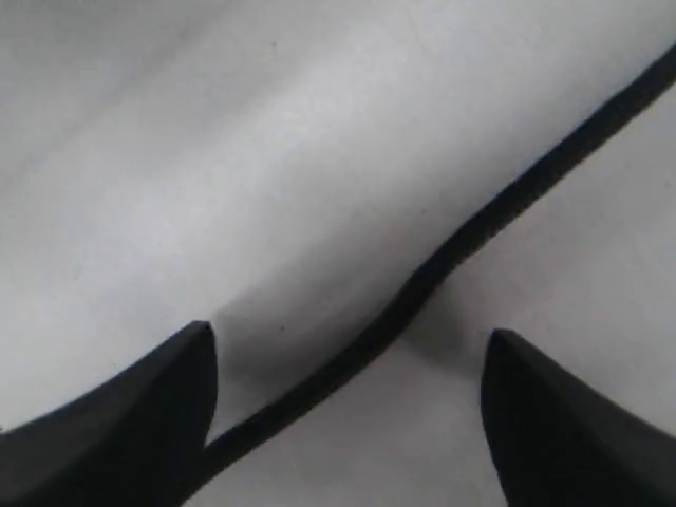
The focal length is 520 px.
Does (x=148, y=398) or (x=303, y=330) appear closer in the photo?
(x=148, y=398)

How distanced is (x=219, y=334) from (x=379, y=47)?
0.081m

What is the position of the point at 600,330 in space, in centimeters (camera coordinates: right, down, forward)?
(6.5, 2.4, 12.9)

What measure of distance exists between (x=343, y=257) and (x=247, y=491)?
66 millimetres

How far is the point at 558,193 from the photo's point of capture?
127 millimetres

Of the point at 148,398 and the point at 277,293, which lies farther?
the point at 277,293

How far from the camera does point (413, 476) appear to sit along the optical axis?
0.134 m

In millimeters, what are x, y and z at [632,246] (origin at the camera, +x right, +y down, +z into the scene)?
(72, 3, 128)

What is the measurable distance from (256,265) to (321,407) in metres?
0.040

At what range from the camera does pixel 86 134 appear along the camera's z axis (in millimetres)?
129

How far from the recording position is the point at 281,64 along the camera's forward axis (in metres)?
0.127

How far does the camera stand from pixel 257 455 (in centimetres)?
13.5

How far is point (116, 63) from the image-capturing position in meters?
0.128

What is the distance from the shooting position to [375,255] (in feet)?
0.425

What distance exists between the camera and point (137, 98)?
0.128 metres

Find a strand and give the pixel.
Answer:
(423, 279)

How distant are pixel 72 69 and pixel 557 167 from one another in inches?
4.72
